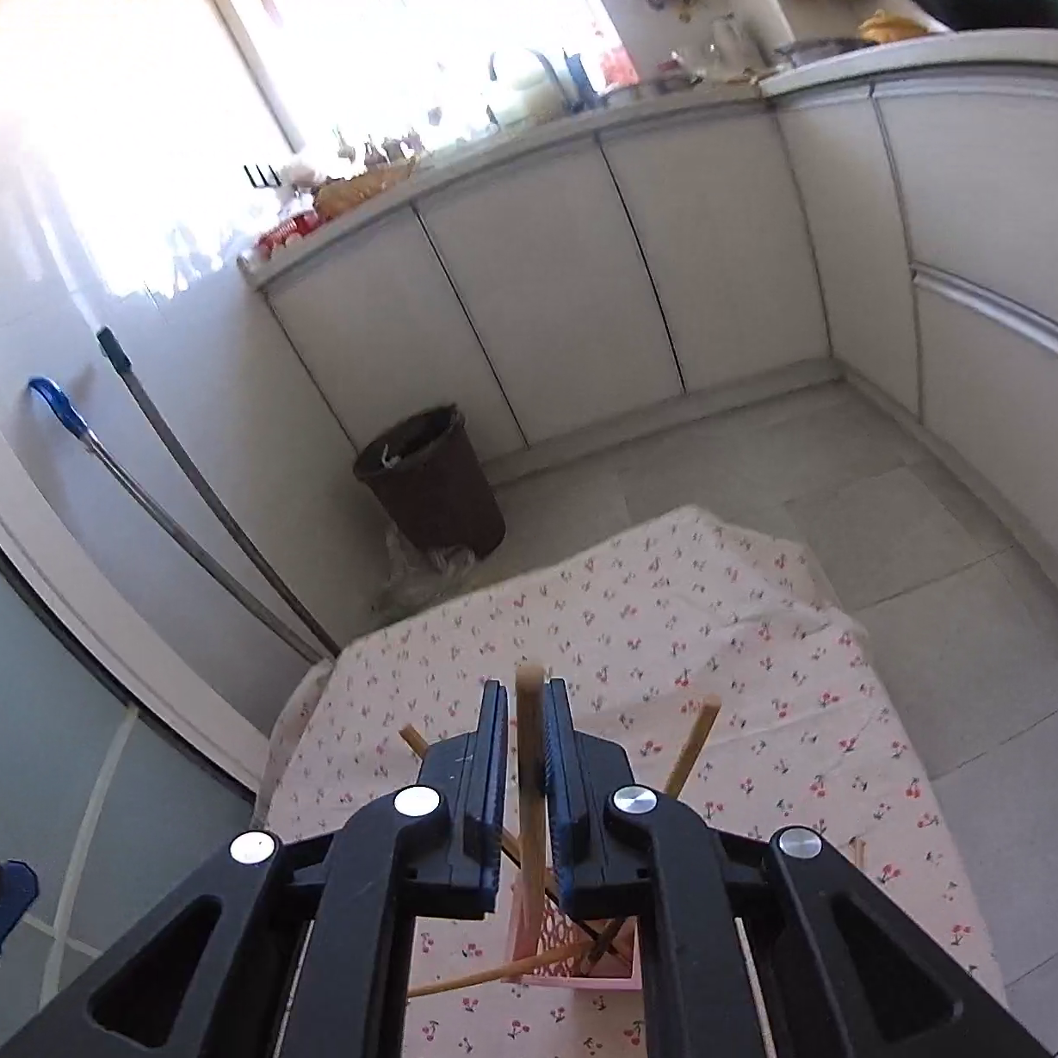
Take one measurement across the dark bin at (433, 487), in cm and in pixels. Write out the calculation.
Actual size ≈ 21.2 cm
Edges: (387, 510), (483, 472)
Apparent size = √((483 − 387)² + (510 − 472)²) = 103 px
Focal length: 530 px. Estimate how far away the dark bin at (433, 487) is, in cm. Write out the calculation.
Depth = focal length × actual size / apparent size = 530 × 21.2 / 103 = 109.1 cm
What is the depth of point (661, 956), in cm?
4.6
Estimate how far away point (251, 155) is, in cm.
100.9
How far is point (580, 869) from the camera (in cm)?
6.4
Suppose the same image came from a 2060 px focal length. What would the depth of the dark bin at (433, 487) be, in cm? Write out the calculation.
Depth = focal length × actual size / apparent size = 2060 × 21.2 / 103 = 424.0 cm
